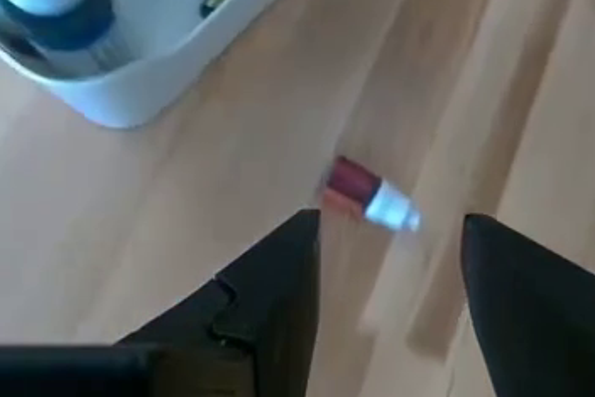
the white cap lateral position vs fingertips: left 0.1 inches
